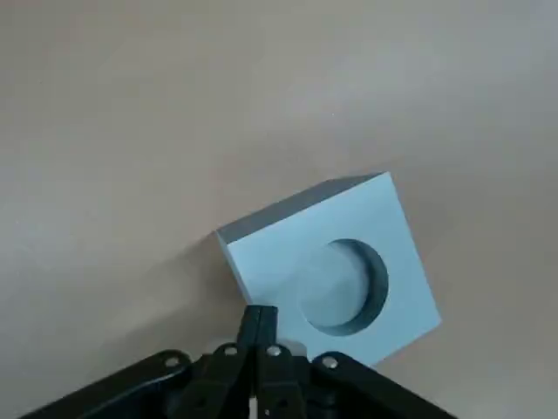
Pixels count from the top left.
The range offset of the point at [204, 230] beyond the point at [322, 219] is 6.0 centimetres.
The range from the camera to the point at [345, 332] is 17.4 centimetres.
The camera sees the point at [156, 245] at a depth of 21.6 centimetres.
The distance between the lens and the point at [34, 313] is 20.2 centimetres.
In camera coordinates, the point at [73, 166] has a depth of 20.2 centimetres.
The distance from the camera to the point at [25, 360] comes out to 20.3 centimetres.
